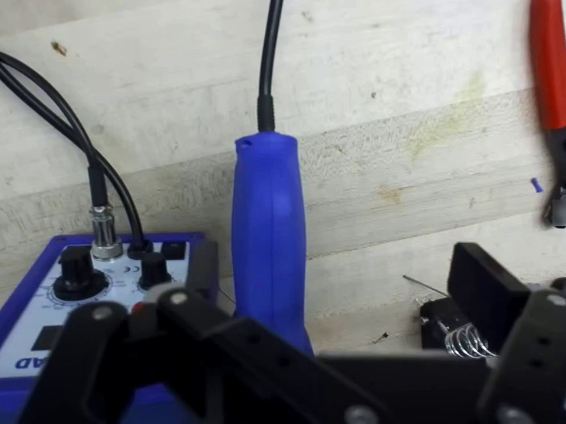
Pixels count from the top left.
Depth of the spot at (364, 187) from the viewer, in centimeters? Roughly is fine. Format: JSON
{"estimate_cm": 30}

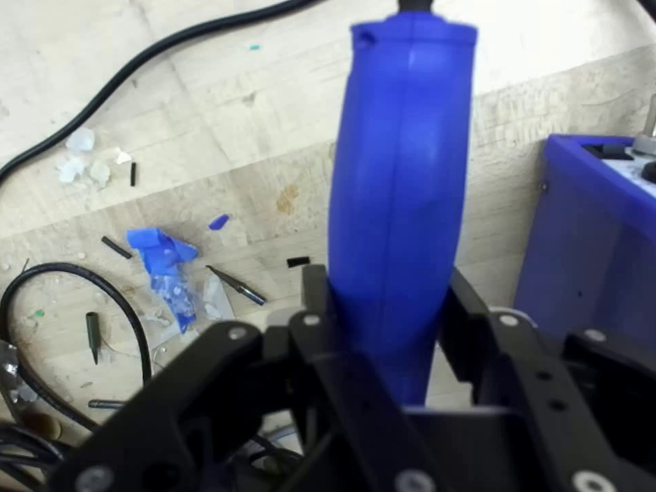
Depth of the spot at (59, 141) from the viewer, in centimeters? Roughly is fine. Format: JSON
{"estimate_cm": 27}

